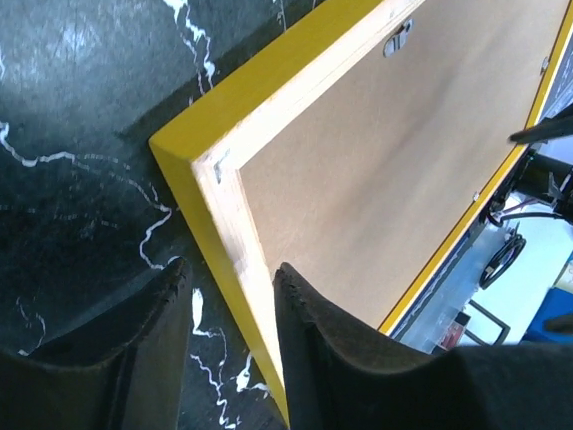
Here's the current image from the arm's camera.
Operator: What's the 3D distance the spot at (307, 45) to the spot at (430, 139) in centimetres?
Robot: Approx. 17.8 centimetres
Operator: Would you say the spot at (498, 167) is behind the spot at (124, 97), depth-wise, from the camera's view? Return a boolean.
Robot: True
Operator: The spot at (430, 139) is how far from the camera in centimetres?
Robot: Approx. 29.8 centimetres
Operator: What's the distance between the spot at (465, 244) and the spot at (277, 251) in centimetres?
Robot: Approx. 51.1 centimetres
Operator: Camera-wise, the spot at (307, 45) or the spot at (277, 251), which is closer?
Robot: The spot at (307, 45)
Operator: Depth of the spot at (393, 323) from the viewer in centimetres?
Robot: Approx. 42.1 centimetres
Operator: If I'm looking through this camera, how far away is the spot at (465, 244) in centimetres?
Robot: Approx. 64.0 centimetres
